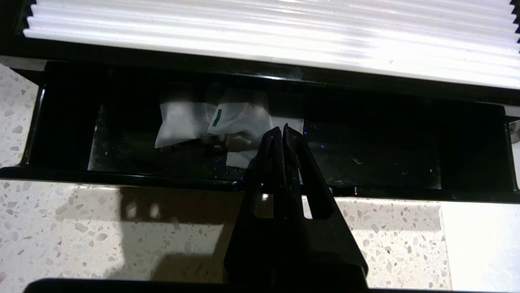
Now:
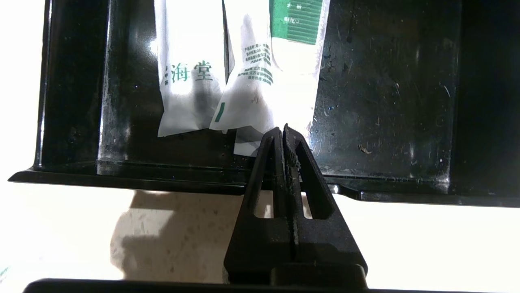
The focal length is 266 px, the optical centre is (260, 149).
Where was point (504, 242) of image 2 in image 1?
out of view
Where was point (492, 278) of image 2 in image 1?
out of view
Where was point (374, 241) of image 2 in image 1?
out of view
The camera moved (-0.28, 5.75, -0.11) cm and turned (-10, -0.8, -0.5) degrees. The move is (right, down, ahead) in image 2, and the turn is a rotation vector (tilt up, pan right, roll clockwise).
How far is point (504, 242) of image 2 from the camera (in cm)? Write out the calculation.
Match in image 1: out of view, so can't triangulate
Depth: about 18.1 cm
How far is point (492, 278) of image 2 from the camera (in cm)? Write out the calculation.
Match in image 1: out of view, so can't triangulate
Depth: about 17.8 cm
